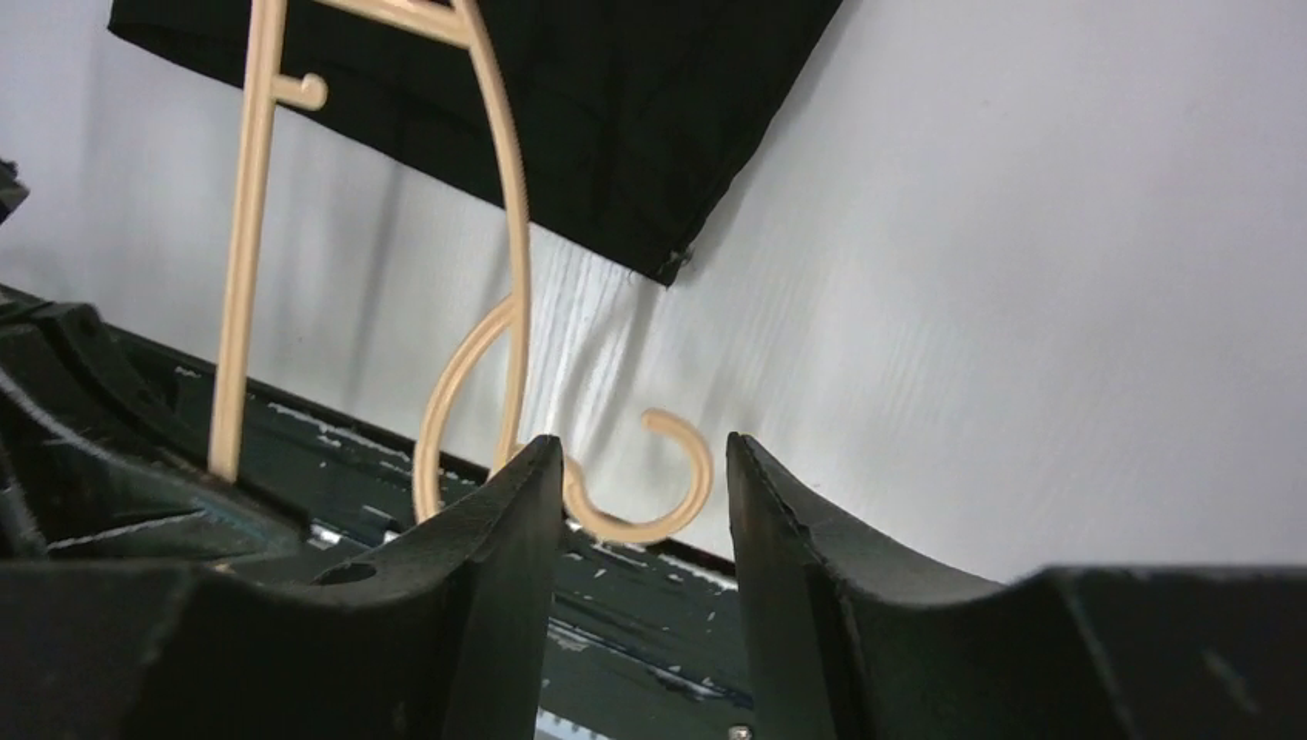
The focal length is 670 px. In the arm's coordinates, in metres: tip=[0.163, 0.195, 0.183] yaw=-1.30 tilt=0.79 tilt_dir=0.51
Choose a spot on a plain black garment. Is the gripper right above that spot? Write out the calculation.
Plain black garment: pixel (646, 80)
Going straight down, the gripper lands at: (730, 361)
Gap right in the picture ≈ -0.036 m
Gap up in the picture ≈ 0.124 m
Picture right, in the arm's axes = (cos(yaw), sin(yaw)) = (cos(-1.30), sin(-1.30)) = (0.267, -0.964)
Picture up, in the arm's axes = (-sin(yaw), cos(yaw)) = (0.964, 0.267)
Move = gap right · picture right + gap up · picture up = -0.036 · (0.267, -0.964) + 0.124 · (0.964, 0.267) = (0.110, 0.068) m
New position = tip + move = (0.163, 0.195) + (0.110, 0.068) = (0.273, 0.263) m
Distance to move = √(0.110² + 0.068²) = 0.129 m
Lined up (within 0.02 m)? 0.129 ≥ 0.02, so no
